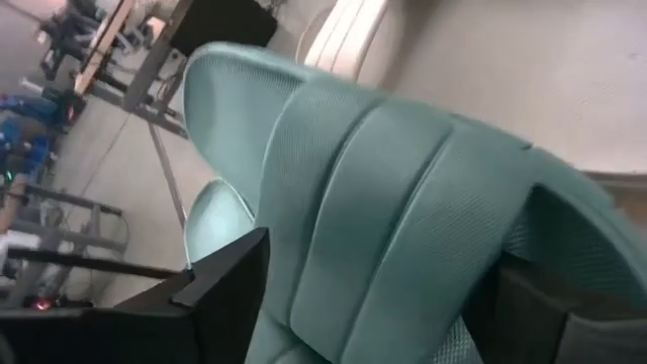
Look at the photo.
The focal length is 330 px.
How far up or down in the gripper frame must the TCP shift to be aligned with the ribbed strap at [405, 202]? Measure in meters. Reply in plain English.
=> Looks like 0.020 m up.
Lateral shift needed to align the end effector with the ribbed strap at [405, 202]? Measure in meters. Reply in plain English.
=> Roughly 0.012 m right.
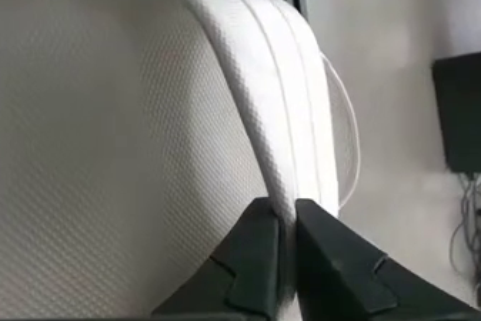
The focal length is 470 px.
How far up or down in the gripper frame must the TCP shift to be aligned with the slide at [40, 156]? Measure in meters. Reply in plain English.
=> Looks like 0.010 m up.
Lateral shift needed to align the end effector with the slide at [40, 156]? Measure in meters. Reply in plain English.
=> Roughly 0.064 m left.
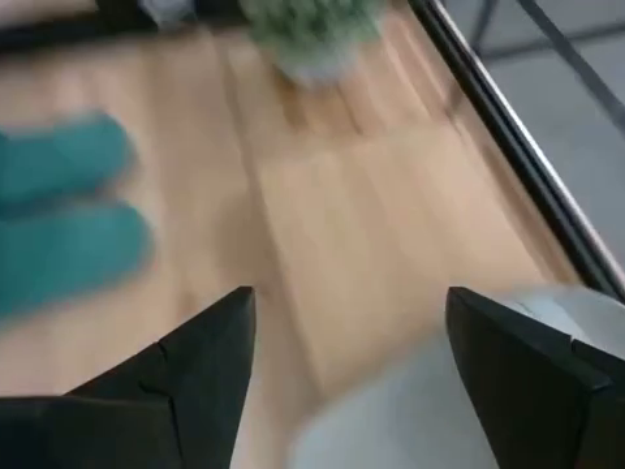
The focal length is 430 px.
How far up or down in the gripper frame must the TCP shift to be aligned with the grey slides at [423, 414]? Measure in meters. Reply in plain English.
=> Looks like 0.144 m down.
Lateral shift needed to align the end effector with the grey slides at [423, 414]? Measure in meters. Reply in plain English.
=> Roughly 0.053 m right.
